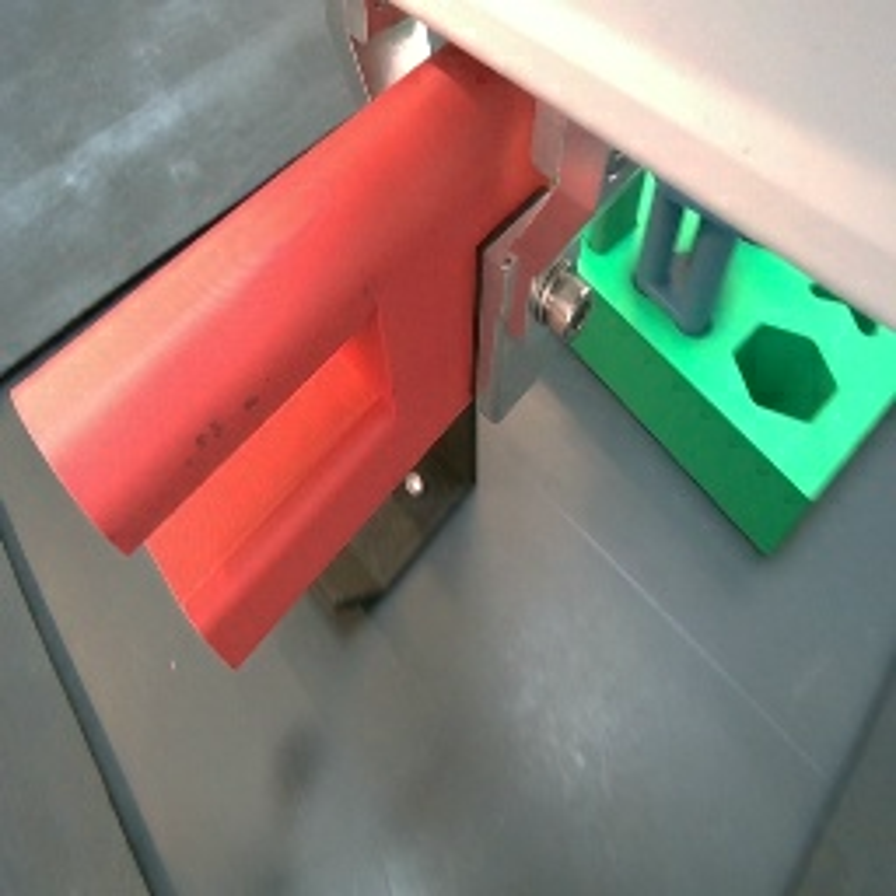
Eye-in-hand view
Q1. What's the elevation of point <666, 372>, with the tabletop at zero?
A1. 0.043 meters

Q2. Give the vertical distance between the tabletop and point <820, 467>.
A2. 0.050 meters

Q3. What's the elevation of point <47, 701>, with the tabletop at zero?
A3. 0.016 meters

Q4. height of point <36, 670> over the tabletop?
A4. 0.015 meters

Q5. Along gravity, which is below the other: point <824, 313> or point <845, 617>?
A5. point <845, 617>

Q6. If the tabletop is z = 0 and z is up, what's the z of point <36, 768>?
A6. 0.025 meters

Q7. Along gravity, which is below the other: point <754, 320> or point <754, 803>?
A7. point <754, 803>

